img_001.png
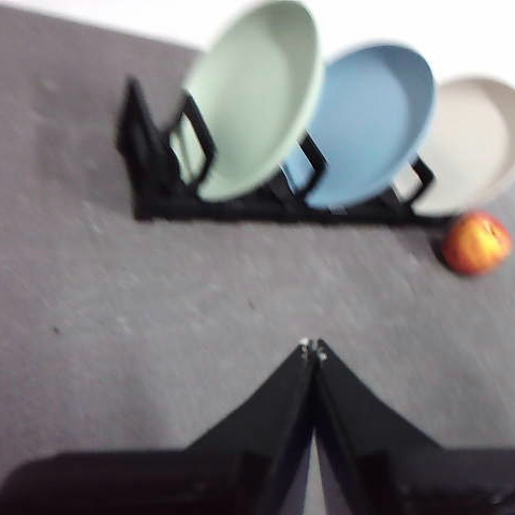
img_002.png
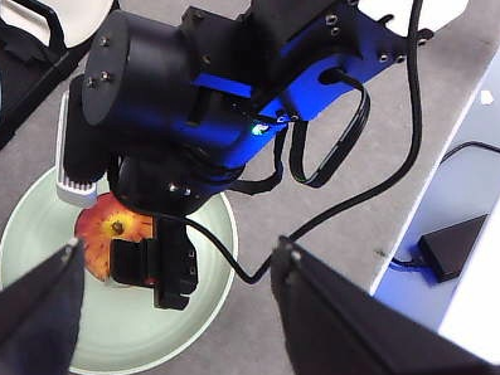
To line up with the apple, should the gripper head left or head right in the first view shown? right
